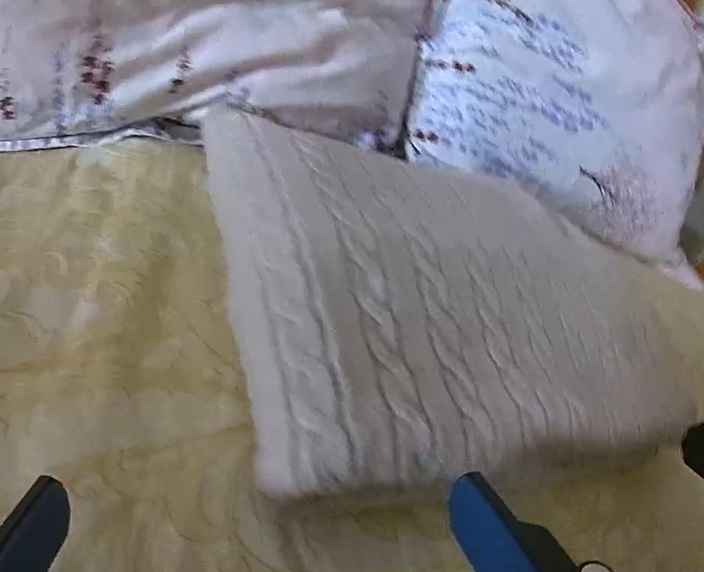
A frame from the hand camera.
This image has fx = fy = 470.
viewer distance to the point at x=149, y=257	20.7cm
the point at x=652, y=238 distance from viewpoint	43.5cm
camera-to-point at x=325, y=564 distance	12.7cm
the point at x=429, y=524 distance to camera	15.1cm
